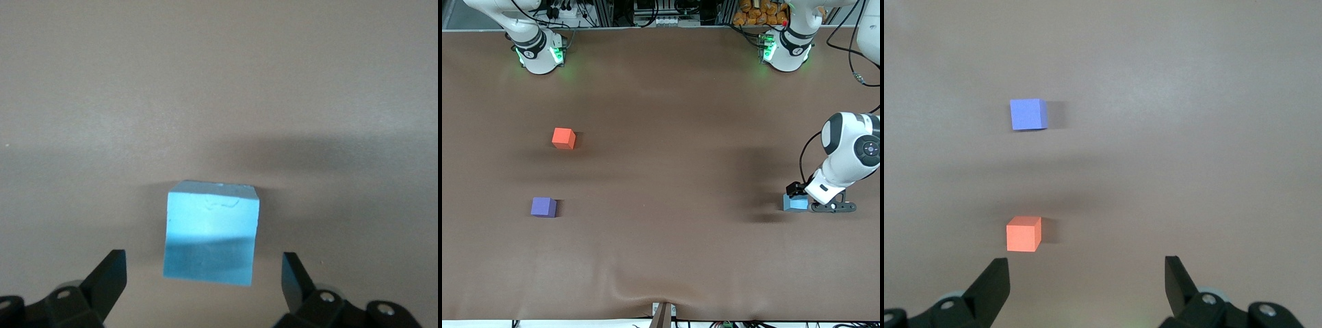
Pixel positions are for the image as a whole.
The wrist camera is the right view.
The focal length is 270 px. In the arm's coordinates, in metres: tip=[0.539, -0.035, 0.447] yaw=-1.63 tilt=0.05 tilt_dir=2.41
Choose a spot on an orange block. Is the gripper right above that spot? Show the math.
Orange block: pixel (1023, 233)
Spot straight below the gripper: (1103, 161)
Offset right in the picture ≈ -0.172 m
Offset up in the picture ≈ -0.149 m
Picture right, in the arm's axes = (cos(yaw), sin(yaw)) = (cos(-1.63), sin(-1.63)) = (-0.059, -0.998)
Picture up, in the arm's axes = (-sin(yaw), cos(yaw)) = (0.998, -0.059)
Move = offset right · picture right + offset up · picture up = -0.172 · (-0.059, -0.998) + (-0.149) · (0.998, -0.059) = (-0.139, 0.180) m
Goal = tip + move = (0.539, -0.035) + (-0.139, 0.180) = (0.400, 0.145) m
Length of the move = √((-0.139)² + 0.180²) = 0.227 m
Lined up (within 0.02 m)? 0.227 ≥ 0.02, so no
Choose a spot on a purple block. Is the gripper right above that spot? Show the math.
Purple block: pixel (1029, 113)
Spot straight below the gripper: (1103, 161)
Offset right in the picture ≈ -0.147 m
Offset up in the picture ≈ 0.107 m
Picture right, in the arm's axes = (cos(yaw), sin(yaw)) = (cos(-1.63), sin(-1.63)) = (-0.059, -0.998)
Picture up, in the arm's axes = (-sin(yaw), cos(yaw)) = (0.998, -0.059)
Move = offset right · picture right + offset up · picture up = -0.147 · (-0.059, -0.998) + 0.107 · (0.998, -0.059) = (0.115, 0.140) m
Goal = tip + move = (0.539, -0.035) + (0.115, 0.140) = (0.654, 0.105) m
Length of the move = √(0.115² + 0.140²) = 0.181 m
Lined up (within 0.02 m)? 0.181 ≥ 0.02, so no
